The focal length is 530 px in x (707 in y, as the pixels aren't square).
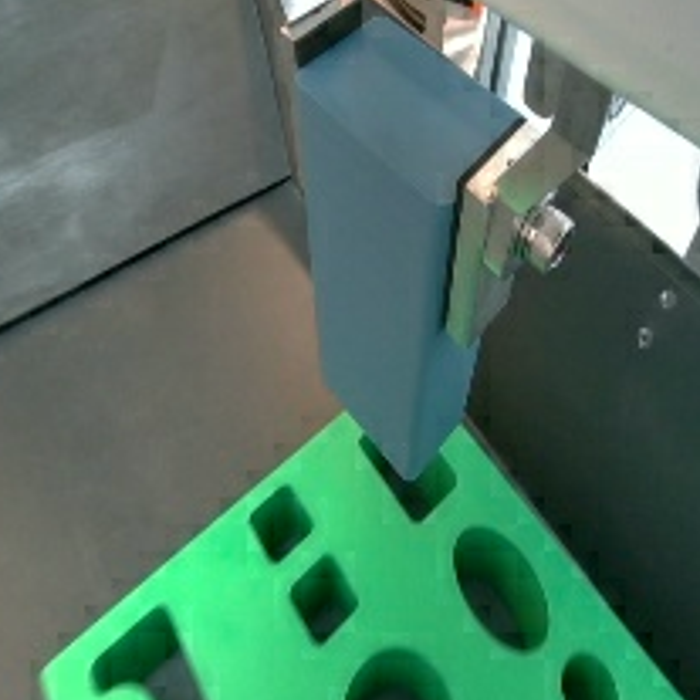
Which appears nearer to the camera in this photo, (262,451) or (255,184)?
(262,451)

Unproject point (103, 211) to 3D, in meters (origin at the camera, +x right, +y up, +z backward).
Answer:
(-0.203, 0.086, -0.439)

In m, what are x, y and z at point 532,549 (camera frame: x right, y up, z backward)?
(0.098, -0.080, -0.279)

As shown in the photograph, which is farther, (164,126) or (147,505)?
(164,126)

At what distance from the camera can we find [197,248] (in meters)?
0.460

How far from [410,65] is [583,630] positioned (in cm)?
22.8

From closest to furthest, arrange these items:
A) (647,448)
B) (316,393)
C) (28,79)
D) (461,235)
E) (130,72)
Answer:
1. (461,235)
2. (647,448)
3. (316,393)
4. (28,79)
5. (130,72)

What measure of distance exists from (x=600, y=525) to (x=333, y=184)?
0.256m

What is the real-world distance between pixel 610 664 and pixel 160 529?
10.32 inches

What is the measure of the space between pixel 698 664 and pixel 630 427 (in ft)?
0.331

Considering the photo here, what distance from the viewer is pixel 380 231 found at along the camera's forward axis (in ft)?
0.429

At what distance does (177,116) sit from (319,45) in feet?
1.220

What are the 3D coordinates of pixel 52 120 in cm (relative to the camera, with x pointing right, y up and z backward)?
(-23.7, 13.8, -42.5)

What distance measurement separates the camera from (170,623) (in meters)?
0.281

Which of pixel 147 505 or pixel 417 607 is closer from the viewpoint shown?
pixel 417 607

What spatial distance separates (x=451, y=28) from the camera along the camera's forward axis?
388 mm

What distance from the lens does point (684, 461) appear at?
0.264 metres

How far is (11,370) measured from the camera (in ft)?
1.304

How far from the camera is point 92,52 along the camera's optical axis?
0.438m

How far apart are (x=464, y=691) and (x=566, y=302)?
16.7 cm

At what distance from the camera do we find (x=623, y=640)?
25.6 cm

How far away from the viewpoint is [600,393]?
11.63 inches

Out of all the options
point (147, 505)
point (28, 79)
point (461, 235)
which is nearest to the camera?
point (461, 235)
